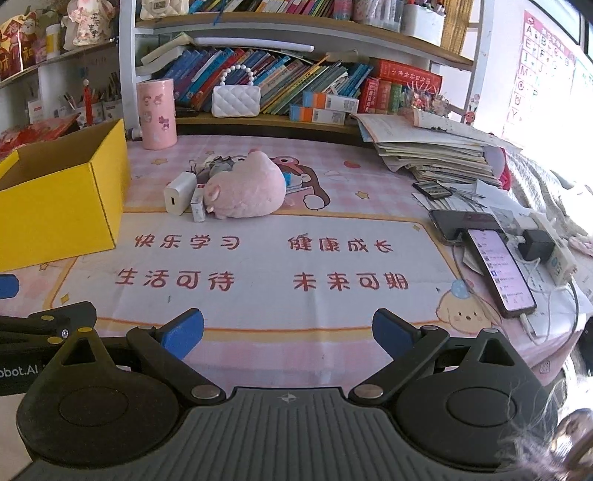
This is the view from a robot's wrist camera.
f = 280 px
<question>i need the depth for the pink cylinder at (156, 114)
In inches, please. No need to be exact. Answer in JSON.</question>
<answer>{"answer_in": 20}</answer>
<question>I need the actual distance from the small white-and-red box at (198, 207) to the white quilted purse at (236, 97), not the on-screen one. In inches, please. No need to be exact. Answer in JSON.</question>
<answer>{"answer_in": 17}</answer>
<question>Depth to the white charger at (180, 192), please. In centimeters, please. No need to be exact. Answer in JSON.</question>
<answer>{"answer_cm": 35}</answer>
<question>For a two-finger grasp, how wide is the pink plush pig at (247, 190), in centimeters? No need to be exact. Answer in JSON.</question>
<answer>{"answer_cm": 7}</answer>
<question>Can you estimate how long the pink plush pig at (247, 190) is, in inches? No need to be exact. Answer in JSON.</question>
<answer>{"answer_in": 4}</answer>
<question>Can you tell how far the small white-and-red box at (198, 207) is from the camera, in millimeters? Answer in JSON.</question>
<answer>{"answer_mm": 342}</answer>
